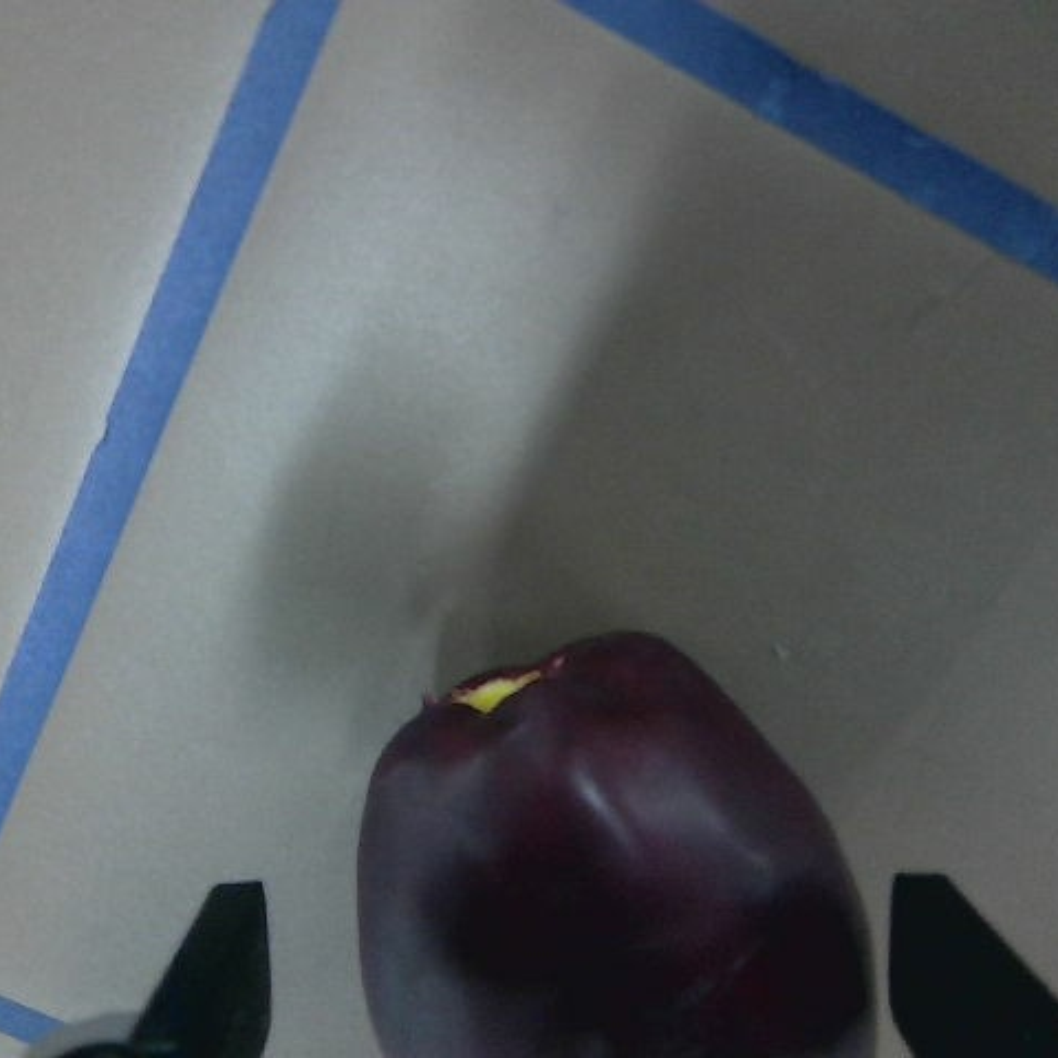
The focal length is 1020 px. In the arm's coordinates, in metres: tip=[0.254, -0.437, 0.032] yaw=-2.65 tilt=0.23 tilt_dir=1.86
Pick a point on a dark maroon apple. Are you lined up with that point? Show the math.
Dark maroon apple: pixel (602, 876)
Going straight down, the gripper lands at: (572, 898)
Offset right in the picture ≈ 0.005 m
Offset up in the picture ≈ 0.007 m
Picture right, in the arm's axes = (cos(yaw), sin(yaw)) = (cos(-2.65), sin(-2.65)) = (-0.882, -0.472)
Picture up, in the arm's axes = (-sin(yaw), cos(yaw)) = (0.472, -0.882)
Move = offset right · picture right + offset up · picture up = 0.005 · (-0.882, -0.472) + 0.007 · (0.472, -0.882) = (-0.001, -0.009) m
New position = tip + move = (0.254, -0.437) + (-0.001, -0.009) = (0.253, -0.446) m
Length of the move = √((-0.001)² + (-0.009)²) = 0.009 m
Lined up (within 0.02 m)? 0.009 < 0.02, so yes
